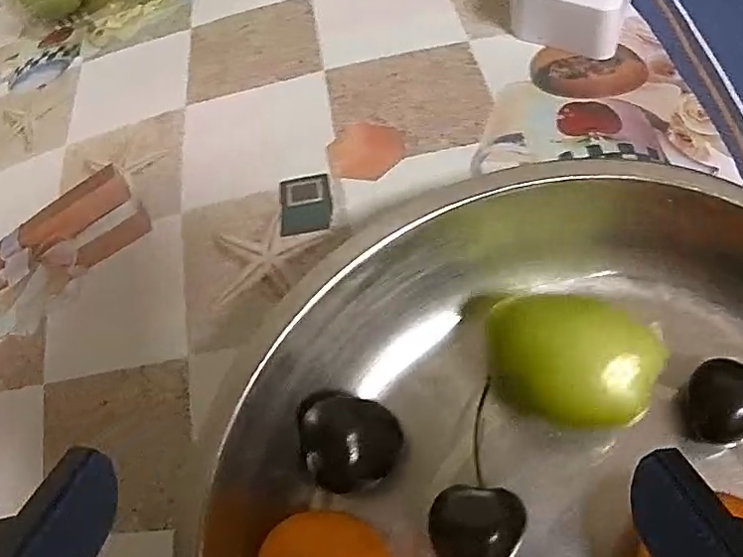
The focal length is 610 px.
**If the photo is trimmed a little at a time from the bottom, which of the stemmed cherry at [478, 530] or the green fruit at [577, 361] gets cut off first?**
the stemmed cherry

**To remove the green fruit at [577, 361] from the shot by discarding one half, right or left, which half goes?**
right

